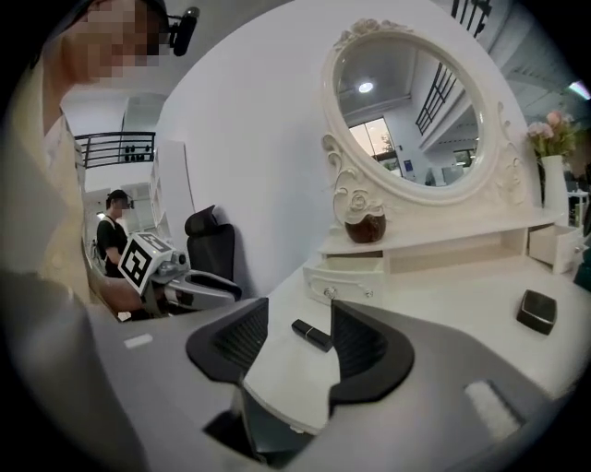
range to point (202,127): 80.3 cm
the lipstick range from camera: 18.2 cm
